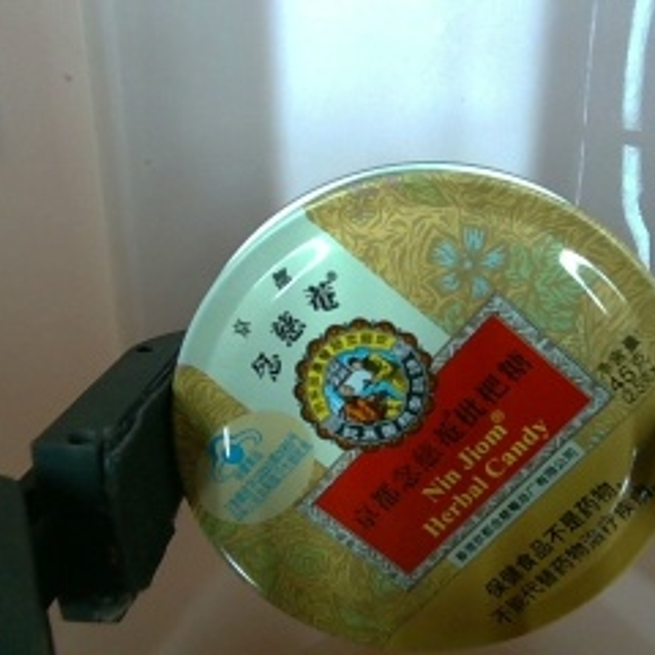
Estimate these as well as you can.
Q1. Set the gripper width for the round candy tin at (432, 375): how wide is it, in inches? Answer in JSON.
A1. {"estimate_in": 2.5}

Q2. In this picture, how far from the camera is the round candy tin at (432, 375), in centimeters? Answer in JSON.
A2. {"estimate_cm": 6.9}

